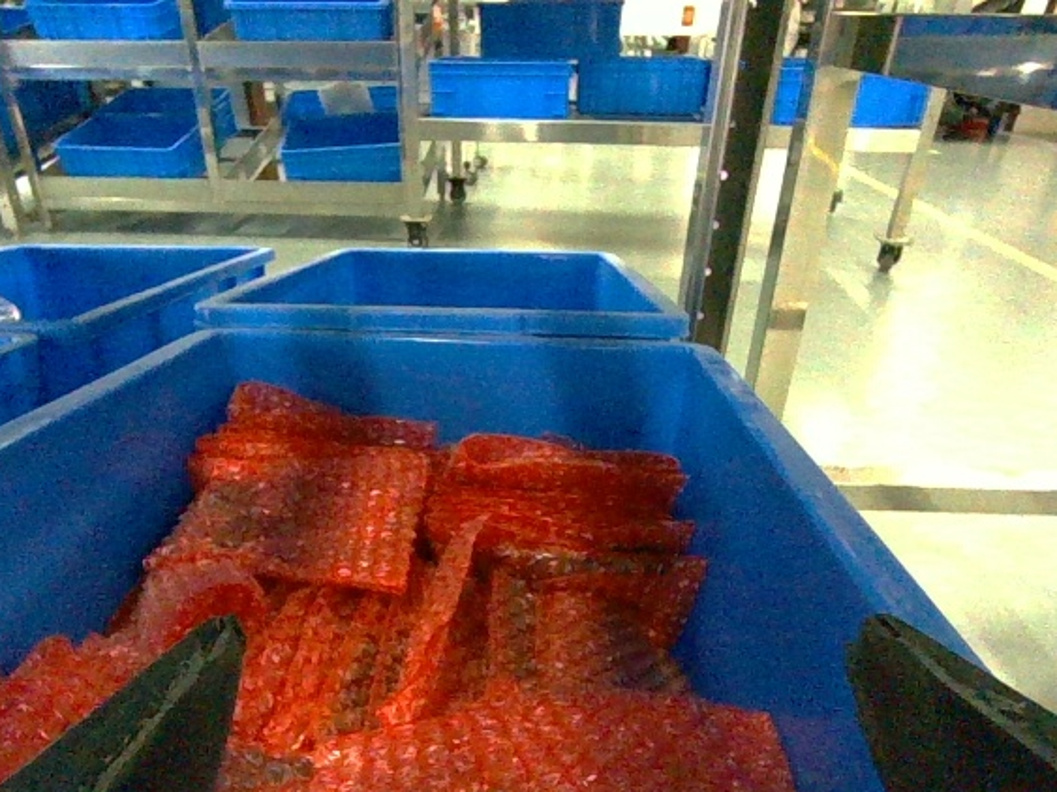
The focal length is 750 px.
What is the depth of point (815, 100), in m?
0.67
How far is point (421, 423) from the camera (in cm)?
48.8
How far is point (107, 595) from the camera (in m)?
0.38
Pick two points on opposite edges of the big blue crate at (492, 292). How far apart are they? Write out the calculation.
Physical size ~ 35.2 cm
Endpoints: (237, 287), (665, 296)
Size in the image = sqrt((665 - 237)**2 + (296 - 287)**2) = 428 px
